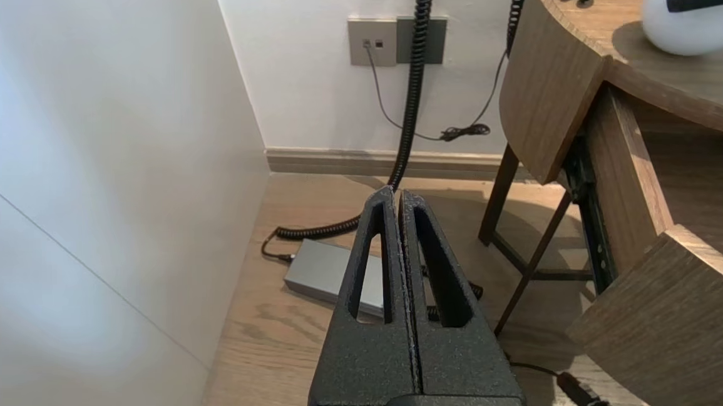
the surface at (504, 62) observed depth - 77 cm.
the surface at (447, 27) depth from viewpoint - 73 cm.
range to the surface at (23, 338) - 37 cm.
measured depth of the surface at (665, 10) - 30 cm.
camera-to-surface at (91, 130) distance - 44 cm.
